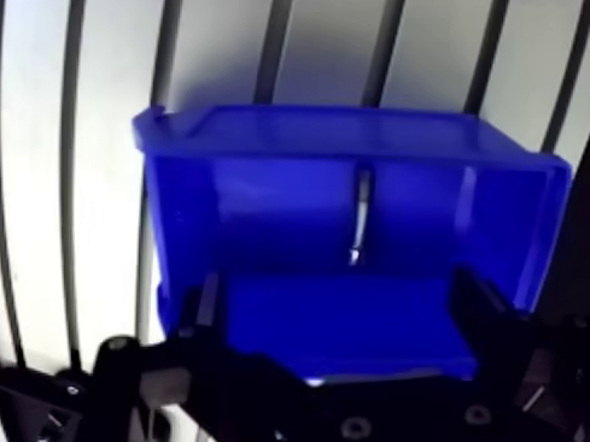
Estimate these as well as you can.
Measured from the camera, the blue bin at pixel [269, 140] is 16.2 centimetres away.
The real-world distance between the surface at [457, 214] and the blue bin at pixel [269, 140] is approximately 12.3 centimetres.
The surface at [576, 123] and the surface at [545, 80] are 3.2 centimetres apart.
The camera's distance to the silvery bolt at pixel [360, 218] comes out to 22.6 centimetres.
